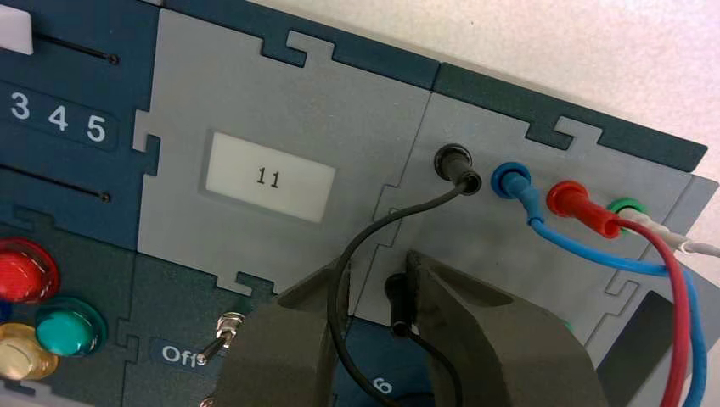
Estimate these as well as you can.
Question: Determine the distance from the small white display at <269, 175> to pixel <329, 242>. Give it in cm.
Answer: 3.7 cm.

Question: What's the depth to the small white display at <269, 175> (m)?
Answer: 0.144 m.

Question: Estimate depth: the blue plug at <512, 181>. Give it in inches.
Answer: 5.0 in.

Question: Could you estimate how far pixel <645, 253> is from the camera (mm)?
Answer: 143 mm.

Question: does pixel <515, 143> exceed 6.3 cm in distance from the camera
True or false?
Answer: True.

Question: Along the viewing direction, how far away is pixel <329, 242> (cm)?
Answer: 15.1 cm.

